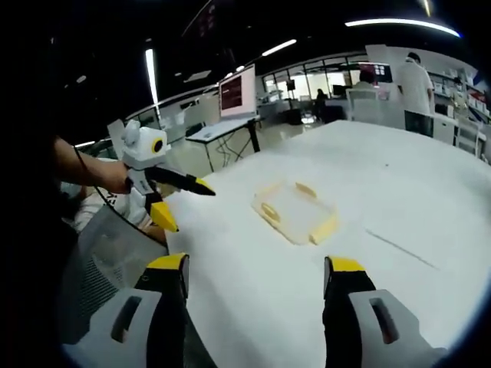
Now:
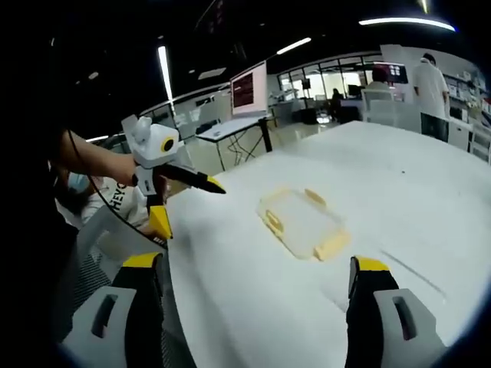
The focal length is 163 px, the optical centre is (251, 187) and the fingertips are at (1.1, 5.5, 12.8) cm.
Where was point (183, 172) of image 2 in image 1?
[173, 175]
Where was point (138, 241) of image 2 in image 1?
[140, 241]
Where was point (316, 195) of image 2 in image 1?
[307, 187]
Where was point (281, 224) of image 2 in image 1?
[277, 214]
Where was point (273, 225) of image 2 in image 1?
[269, 216]
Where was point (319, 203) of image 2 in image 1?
[310, 195]
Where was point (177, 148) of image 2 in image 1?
[165, 150]
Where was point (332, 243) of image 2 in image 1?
[325, 230]
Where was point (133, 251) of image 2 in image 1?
[134, 251]
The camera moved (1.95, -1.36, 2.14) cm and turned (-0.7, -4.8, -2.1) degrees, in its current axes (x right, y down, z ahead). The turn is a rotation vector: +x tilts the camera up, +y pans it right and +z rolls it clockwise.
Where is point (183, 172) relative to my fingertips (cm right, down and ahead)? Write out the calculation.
In image 1: (173, 175)
Lens distortion: small
Without the rotation = (173, 175) rotated by (0.7, 4.8, 2.1) degrees = (190, 171)
Disparity in x = 190 - 183 = 7 px, too small to triangulate
Depth ≈ 29.0 cm
Right of the camera ≈ -12.8 cm
Down from the camera ≈ -2.7 cm
Offset = (right, down, depth) - fingertips = (-12.8, -2.7, 29.0) - (1.1, 5.5, 12.8) = (-13.9, -8.2, 16.2) cm
Would the fingertips close on that exact spot? no
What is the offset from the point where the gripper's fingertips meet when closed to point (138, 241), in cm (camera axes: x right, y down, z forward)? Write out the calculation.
In image 1: (140, 241)
Lens distortion: too large to triangulate
Depth ≈ 25.2 cm
Right of the camera ≈ -22.2 cm
Down from the camera ≈ 10.8 cm
Offset = (right, down, depth) - fingertips = (-22.2, 10.8, 25.2) - (1.1, 5.5, 12.8) = (-23.3, 5.3, 12.4) cm
Would the fingertips close on that exact spot? no
